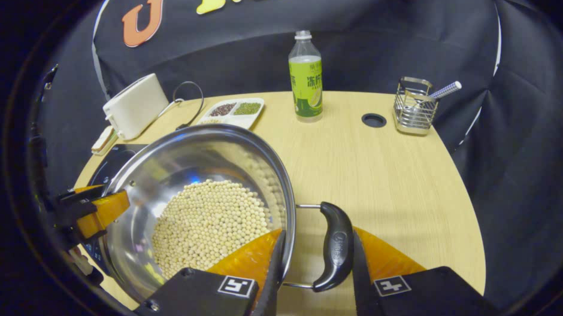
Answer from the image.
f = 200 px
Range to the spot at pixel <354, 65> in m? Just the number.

0.527

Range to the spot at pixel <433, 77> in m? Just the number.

0.463

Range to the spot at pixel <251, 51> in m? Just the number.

0.550

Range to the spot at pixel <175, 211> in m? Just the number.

0.247

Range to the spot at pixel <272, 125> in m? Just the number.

0.428

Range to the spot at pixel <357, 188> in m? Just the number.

0.269

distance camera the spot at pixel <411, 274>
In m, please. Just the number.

0.058

